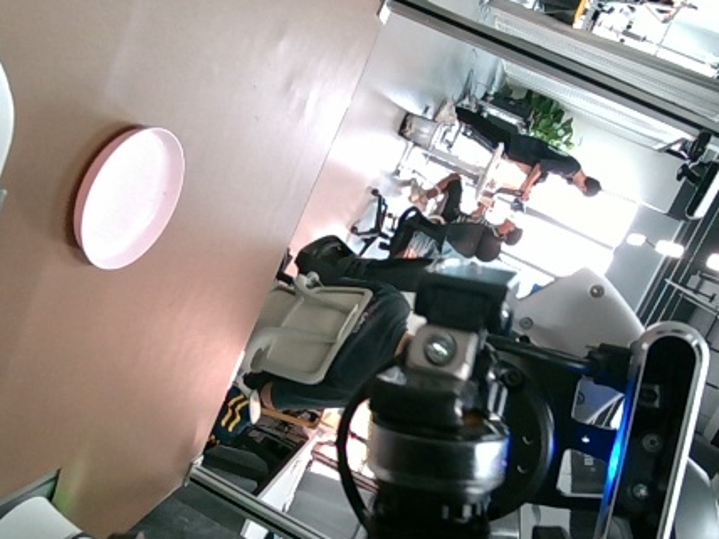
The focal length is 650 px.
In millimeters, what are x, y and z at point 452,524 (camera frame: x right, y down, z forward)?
(31, 86, 214)

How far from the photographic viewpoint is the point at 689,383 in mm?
259

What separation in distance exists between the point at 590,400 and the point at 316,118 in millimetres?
1148

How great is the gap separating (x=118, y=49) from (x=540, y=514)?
25.17 inches

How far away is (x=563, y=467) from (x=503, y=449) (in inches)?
4.22

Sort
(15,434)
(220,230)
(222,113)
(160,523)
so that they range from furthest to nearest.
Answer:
(160,523)
(220,230)
(222,113)
(15,434)

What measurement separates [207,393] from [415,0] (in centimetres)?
99.9

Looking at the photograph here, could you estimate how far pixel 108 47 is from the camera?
0.699 m

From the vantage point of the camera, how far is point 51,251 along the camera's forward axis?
0.750 m

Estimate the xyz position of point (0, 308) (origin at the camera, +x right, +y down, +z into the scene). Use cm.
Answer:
(-38.6, 4.2, 71.1)

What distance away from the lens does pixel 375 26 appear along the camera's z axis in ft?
4.790

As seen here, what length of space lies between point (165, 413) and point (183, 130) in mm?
631

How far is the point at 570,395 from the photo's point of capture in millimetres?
294

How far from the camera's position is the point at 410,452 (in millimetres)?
211

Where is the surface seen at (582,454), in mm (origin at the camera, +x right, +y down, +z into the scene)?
(107, 89, 305)

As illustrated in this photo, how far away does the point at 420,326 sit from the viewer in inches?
9.39

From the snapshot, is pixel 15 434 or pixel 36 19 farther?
pixel 15 434

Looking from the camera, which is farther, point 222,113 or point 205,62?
point 222,113

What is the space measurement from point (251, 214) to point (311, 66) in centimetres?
29.8

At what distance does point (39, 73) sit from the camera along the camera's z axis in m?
0.625

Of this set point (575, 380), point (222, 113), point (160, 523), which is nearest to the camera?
point (575, 380)

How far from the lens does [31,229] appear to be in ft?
2.311

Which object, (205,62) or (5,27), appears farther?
(205,62)
